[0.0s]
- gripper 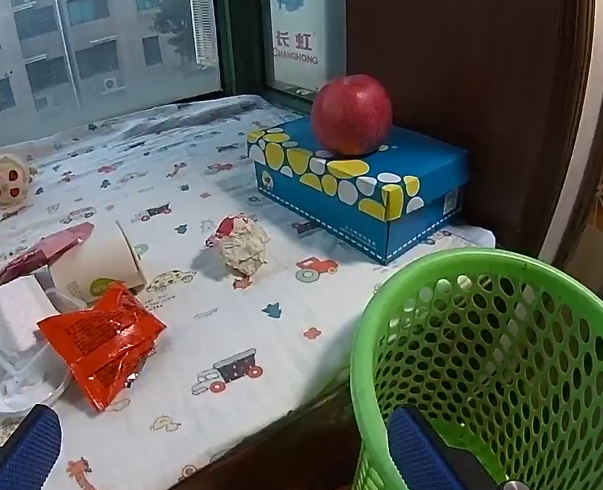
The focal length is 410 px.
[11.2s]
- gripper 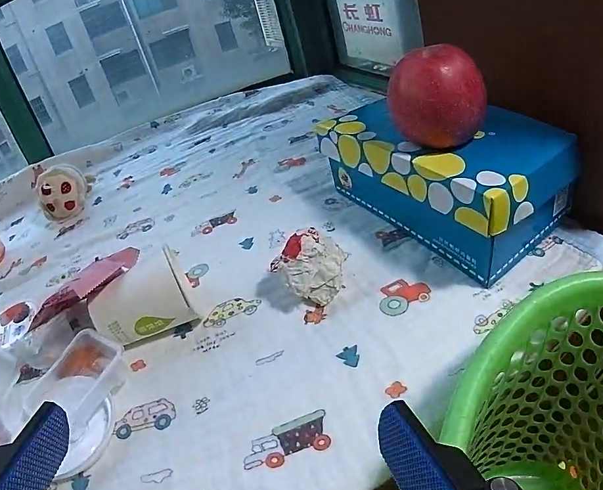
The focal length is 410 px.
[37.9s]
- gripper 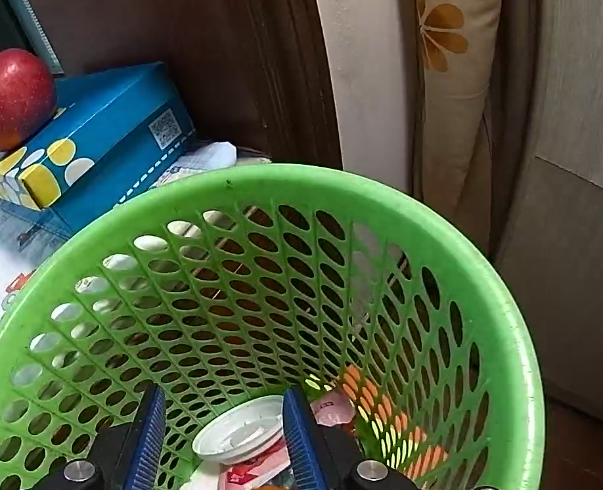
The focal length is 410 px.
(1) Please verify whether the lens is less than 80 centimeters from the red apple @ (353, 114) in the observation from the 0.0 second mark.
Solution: yes
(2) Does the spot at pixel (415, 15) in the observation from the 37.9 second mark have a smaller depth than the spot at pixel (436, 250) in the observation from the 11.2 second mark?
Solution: no
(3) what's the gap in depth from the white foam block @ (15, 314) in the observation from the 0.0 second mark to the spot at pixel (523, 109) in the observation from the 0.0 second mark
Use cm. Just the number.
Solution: 10.3
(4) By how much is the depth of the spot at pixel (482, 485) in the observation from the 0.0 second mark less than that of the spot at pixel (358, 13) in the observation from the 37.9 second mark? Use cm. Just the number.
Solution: 34.5
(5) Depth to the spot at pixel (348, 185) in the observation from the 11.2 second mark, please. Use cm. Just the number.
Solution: 43.5
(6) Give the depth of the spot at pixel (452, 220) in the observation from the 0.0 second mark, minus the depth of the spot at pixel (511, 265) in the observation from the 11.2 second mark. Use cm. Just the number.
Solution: 16.2
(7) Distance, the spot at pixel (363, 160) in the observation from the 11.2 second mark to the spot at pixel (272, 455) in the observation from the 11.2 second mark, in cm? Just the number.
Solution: 26.0
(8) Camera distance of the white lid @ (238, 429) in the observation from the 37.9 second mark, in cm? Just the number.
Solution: 34.6
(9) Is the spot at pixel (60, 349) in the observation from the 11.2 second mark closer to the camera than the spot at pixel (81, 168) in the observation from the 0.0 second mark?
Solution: yes
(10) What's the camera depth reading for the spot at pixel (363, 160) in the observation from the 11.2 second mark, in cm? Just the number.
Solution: 36.6
